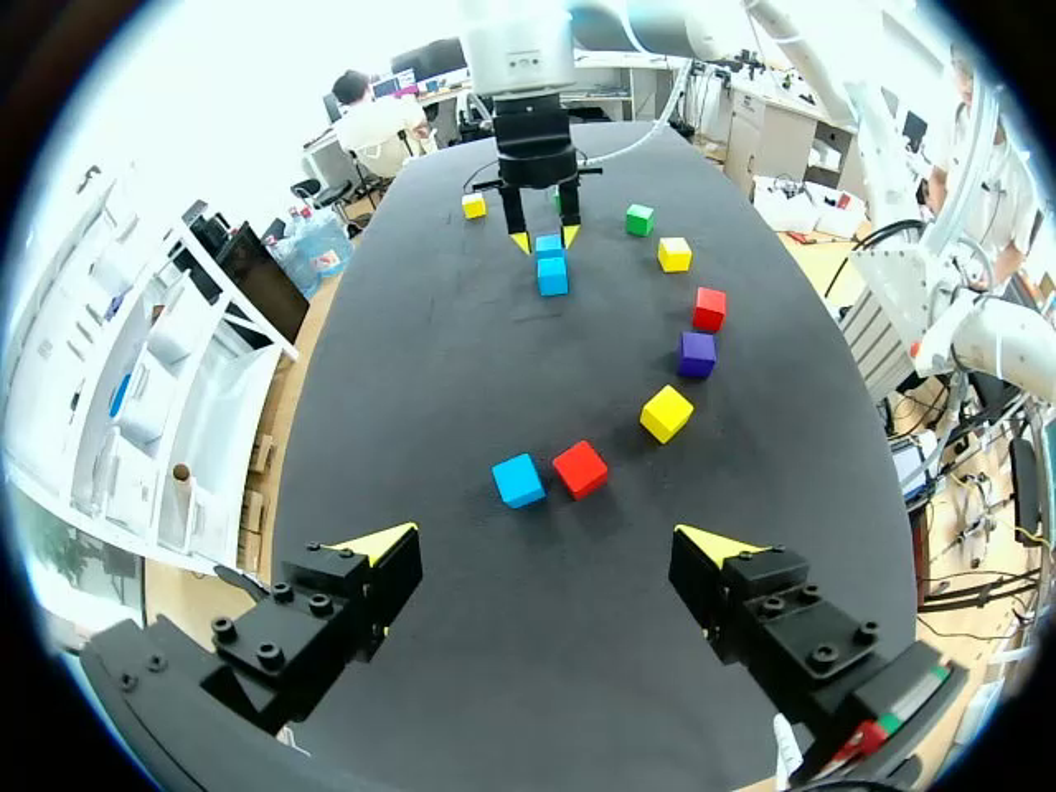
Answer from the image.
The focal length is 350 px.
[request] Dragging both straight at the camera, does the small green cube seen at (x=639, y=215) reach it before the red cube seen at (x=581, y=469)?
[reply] no
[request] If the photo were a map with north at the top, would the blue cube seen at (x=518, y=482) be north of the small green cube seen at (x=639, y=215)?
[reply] no
